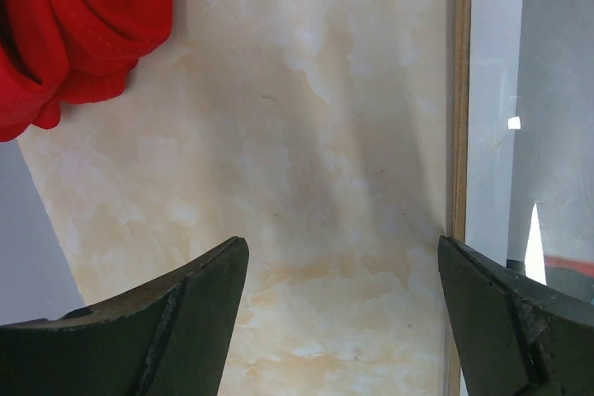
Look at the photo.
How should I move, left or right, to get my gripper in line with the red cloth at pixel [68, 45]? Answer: left
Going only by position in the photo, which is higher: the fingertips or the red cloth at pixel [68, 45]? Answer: the red cloth at pixel [68, 45]
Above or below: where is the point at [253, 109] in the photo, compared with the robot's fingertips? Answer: above
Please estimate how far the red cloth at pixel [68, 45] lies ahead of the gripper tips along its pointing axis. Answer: 3.6 cm
